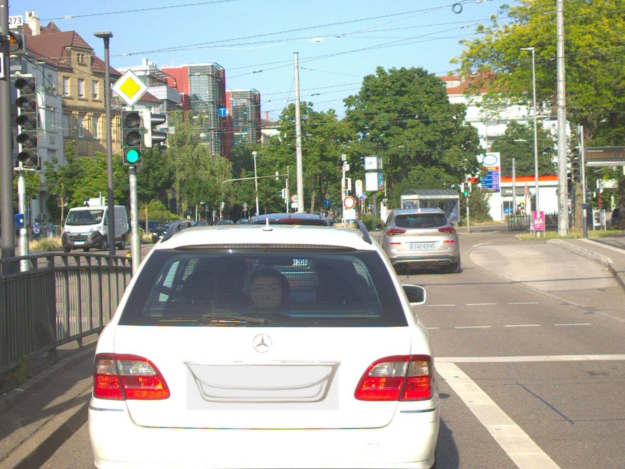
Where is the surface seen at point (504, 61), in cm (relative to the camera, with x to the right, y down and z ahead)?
(969, -867, 6762)

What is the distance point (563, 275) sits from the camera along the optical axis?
29.4 m

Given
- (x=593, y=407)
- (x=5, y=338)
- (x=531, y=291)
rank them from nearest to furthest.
(x=5, y=338) → (x=593, y=407) → (x=531, y=291)

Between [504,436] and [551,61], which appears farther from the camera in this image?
[551,61]

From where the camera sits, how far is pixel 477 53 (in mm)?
67378

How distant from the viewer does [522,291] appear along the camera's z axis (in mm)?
25356

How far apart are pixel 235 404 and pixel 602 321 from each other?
44.1ft

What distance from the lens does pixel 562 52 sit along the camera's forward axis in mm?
63550

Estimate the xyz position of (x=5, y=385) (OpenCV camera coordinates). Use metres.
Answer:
(-2.39, 1.17, 10.43)

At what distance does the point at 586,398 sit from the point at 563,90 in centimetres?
5989

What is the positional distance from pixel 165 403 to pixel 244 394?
0.36 metres

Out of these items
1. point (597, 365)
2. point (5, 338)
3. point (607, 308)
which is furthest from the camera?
point (607, 308)

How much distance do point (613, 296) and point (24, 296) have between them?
14.4m

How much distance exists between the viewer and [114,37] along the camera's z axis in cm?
2328

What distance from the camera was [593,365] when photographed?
13454mm

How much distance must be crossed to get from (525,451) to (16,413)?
3542 millimetres

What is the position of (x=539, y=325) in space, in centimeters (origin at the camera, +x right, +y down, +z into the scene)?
(311, 124, 1835)

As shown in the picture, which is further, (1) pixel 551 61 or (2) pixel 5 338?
(1) pixel 551 61

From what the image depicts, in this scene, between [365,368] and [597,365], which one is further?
[597,365]

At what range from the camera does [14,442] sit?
836 centimetres

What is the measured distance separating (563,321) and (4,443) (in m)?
11.8

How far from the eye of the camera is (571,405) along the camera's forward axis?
1081 cm

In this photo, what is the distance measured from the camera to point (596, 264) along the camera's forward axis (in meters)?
33.2
